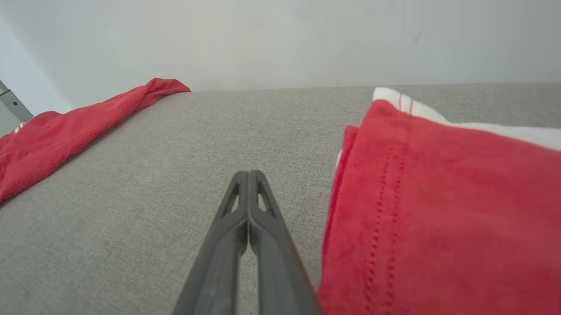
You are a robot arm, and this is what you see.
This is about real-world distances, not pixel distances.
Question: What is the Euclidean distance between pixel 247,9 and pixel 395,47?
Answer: 9.8 inches.

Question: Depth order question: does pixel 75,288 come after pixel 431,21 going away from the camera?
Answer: No.

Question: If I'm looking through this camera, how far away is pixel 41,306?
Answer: 5.9 inches.

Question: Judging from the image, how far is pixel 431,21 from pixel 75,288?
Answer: 19.2 inches.

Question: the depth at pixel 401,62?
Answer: 16.5 inches.

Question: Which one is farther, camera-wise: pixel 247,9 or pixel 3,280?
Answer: Pixel 247,9.

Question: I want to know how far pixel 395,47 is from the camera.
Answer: 16.1 inches.

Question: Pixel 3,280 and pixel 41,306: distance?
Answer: 2.7 inches.

